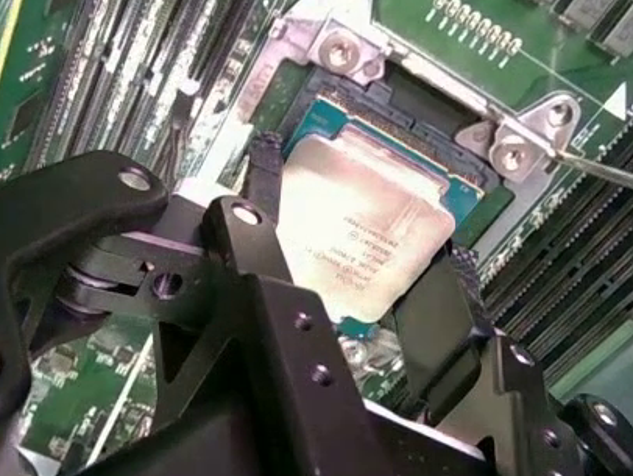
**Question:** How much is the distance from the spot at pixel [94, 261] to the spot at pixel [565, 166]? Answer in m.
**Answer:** 0.11

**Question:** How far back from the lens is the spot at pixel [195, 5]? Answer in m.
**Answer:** 0.13

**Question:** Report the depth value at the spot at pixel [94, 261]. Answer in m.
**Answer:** 0.10

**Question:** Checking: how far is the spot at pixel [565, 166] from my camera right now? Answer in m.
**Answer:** 0.15

